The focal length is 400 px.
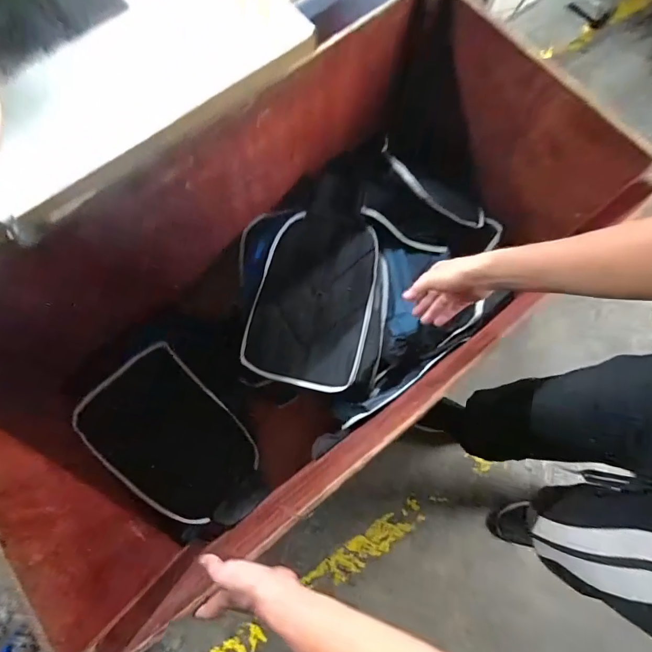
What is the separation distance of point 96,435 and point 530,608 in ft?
4.438

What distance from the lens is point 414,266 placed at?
39.95 inches

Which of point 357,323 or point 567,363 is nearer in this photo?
point 357,323

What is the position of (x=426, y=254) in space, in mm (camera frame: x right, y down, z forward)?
(253, -187, 1046)

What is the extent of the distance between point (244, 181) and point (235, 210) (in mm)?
78

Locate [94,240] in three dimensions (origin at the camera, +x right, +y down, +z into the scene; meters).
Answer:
(-0.528, -0.195, 0.882)

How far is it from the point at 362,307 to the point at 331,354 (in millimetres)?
139

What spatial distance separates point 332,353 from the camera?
3.227 feet

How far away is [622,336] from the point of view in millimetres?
1316

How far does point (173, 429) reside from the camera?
3.343 ft

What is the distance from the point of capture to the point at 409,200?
40.20 inches

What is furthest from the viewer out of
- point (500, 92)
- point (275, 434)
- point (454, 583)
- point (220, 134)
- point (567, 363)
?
point (567, 363)

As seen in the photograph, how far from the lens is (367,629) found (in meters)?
0.392

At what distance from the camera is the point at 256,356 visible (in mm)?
990

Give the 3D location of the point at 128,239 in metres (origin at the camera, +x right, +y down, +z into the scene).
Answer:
(-0.467, -0.205, 0.917)

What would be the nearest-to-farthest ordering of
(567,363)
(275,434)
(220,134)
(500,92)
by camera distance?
1. (220,134)
2. (500,92)
3. (275,434)
4. (567,363)

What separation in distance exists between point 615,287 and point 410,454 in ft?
2.919

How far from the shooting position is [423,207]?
102.9 cm

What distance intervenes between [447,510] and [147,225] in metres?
1.141

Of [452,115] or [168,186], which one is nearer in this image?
[168,186]

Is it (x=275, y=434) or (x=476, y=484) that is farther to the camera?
(x=476, y=484)

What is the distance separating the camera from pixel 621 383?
2.053 feet

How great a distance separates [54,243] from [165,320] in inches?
12.31
